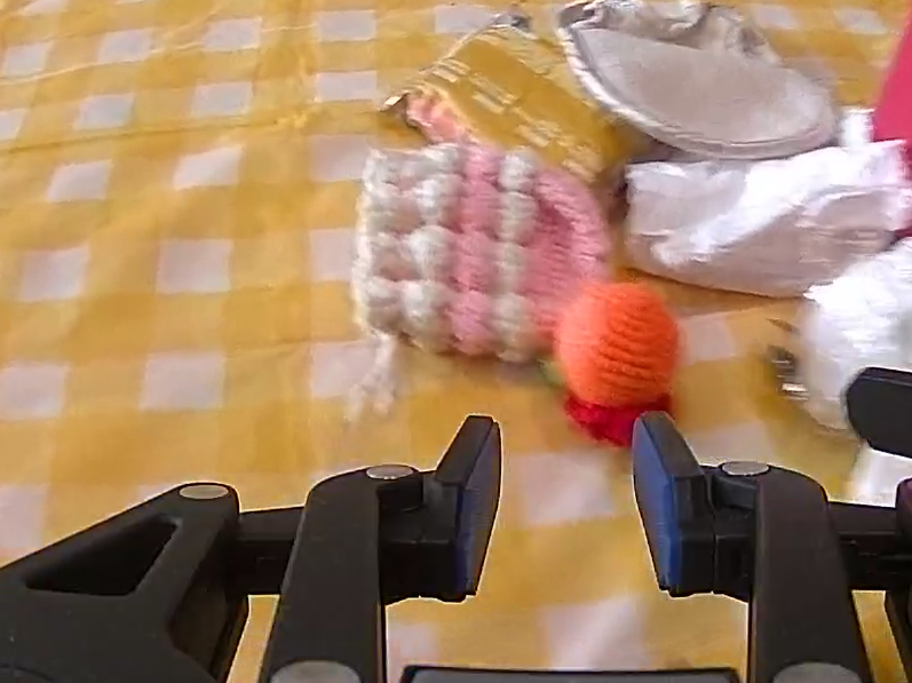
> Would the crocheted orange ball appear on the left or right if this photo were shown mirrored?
left
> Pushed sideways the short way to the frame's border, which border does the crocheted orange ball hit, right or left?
right
